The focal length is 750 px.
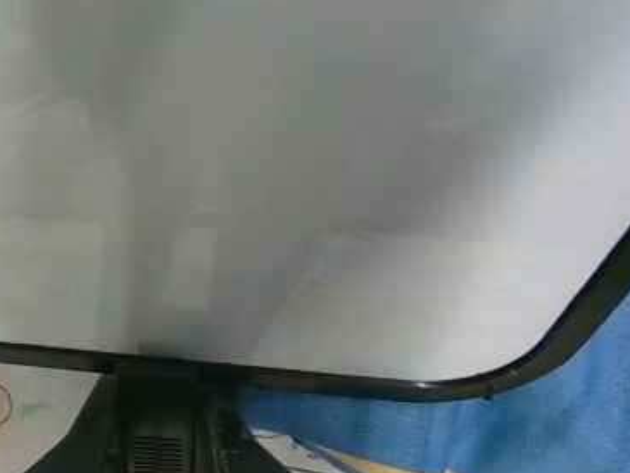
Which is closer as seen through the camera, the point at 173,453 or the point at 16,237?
the point at 16,237

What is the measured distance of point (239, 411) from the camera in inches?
5.42

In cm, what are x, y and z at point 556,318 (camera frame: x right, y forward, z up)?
(3.4, 11.7, -1.2)

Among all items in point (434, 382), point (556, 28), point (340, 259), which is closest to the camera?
point (556, 28)

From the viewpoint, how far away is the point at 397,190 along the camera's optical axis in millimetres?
98

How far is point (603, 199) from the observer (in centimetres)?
10.0

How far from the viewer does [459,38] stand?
83 mm

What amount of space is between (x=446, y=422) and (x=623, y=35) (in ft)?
0.254

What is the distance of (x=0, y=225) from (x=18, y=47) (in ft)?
0.096

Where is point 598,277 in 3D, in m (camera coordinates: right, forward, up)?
(0.038, 0.111, -0.006)

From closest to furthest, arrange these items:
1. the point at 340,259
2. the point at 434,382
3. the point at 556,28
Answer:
1. the point at 556,28
2. the point at 340,259
3. the point at 434,382

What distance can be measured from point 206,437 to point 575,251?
5.7 cm

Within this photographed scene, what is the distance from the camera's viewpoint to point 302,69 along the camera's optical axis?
0.280ft

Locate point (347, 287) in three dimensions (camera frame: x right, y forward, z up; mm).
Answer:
(4, 111, -8)

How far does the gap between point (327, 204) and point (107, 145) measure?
0.095 ft

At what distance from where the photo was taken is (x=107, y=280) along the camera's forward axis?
109mm

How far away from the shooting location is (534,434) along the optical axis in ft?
0.456

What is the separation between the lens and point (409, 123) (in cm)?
9.1

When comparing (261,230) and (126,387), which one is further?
(126,387)

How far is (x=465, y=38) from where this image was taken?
0.084m

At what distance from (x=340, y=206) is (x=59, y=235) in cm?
3.9

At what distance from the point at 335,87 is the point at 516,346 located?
57 millimetres

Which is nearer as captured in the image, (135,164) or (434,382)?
(135,164)
